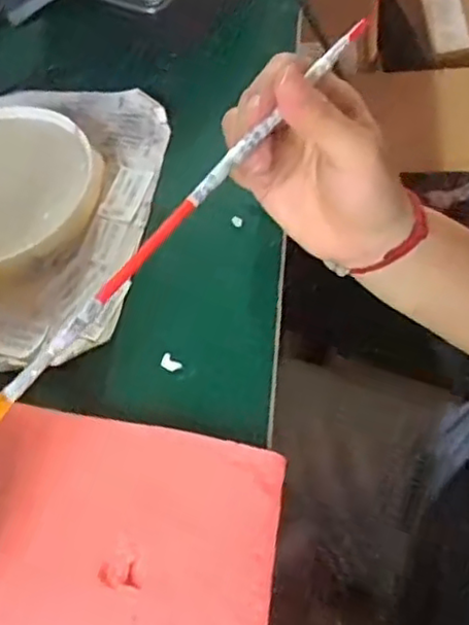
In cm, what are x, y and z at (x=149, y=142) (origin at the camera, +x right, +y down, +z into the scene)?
(-5.3, -10.6, 40.4)

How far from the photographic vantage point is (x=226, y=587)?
277 millimetres

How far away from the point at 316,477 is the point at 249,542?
0.304 metres

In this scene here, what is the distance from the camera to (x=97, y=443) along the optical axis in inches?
11.95

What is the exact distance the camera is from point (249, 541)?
0.285 m

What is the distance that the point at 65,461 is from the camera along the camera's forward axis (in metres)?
0.302

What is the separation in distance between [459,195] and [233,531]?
76.3cm

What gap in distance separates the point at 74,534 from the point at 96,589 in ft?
0.075

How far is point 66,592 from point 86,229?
0.188 metres

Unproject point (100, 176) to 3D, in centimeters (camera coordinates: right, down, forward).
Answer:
(-8.1, -8.2, 39.0)

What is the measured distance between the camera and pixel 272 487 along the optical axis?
11.58 inches

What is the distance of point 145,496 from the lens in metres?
0.292

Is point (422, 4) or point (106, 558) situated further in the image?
point (422, 4)

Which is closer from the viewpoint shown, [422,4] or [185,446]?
[185,446]

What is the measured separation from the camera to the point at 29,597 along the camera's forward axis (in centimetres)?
27.9

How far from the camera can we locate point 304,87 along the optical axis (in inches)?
11.28

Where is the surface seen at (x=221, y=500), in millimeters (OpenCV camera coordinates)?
(-7, 76, 291)

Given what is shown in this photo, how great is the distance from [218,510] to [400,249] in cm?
16.1

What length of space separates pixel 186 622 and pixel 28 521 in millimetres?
77

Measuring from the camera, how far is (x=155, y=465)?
297mm
